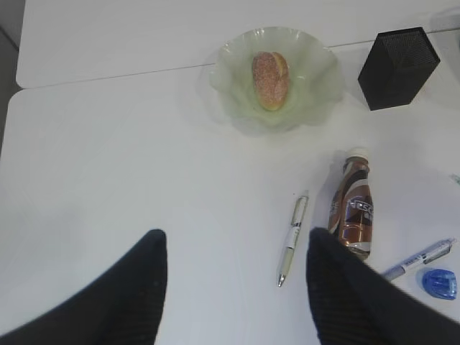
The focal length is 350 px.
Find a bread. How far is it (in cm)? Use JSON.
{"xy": [270, 73], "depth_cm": 57.7}
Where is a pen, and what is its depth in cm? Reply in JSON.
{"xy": [302, 201], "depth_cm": 53.7}
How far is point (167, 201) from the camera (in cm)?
55.3
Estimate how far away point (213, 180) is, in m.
0.566
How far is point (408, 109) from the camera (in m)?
0.613
